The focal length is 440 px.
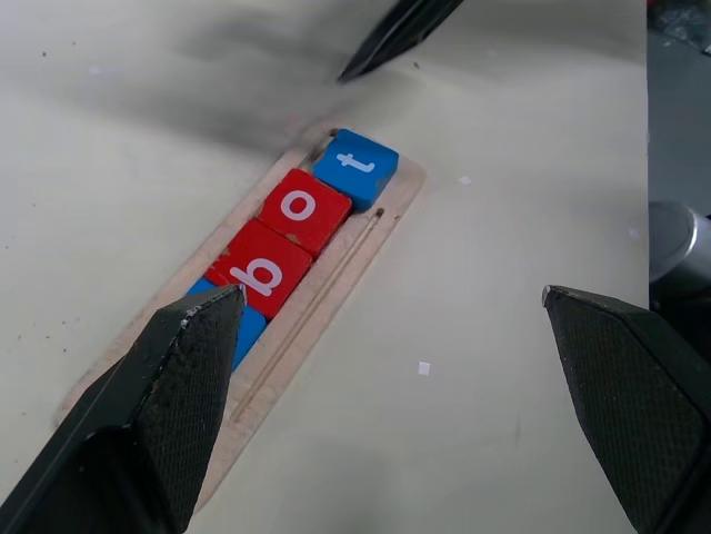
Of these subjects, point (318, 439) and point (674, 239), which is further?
point (674, 239)

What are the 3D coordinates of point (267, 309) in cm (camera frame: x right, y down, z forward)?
(-3.3, 1.6, 16.7)

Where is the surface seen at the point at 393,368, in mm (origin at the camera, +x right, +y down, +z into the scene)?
(15, 39, 170)

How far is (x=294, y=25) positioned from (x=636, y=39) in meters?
0.213

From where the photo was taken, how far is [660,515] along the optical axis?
65 mm

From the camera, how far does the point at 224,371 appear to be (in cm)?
9.1

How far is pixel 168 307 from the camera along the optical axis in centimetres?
7.9

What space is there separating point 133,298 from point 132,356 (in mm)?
113

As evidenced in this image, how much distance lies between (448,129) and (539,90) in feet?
0.212

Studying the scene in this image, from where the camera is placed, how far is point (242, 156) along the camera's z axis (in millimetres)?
201

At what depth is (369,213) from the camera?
0.638 feet

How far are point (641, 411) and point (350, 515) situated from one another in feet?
0.355

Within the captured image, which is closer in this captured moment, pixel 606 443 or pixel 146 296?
pixel 606 443

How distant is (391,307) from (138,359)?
124mm

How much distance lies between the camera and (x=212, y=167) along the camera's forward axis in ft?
0.646

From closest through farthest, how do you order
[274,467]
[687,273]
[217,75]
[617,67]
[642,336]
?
1. [642,336]
2. [274,467]
3. [217,75]
4. [617,67]
5. [687,273]

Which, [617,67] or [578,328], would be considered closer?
[578,328]

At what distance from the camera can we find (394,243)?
192mm

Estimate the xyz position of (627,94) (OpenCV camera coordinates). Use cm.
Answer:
(15.7, -10.1, 25.1)

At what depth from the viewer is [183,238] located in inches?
7.14

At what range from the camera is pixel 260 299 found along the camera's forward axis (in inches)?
6.59

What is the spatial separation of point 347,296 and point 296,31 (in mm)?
152

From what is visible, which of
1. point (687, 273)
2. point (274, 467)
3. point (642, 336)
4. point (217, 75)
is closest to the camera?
point (642, 336)
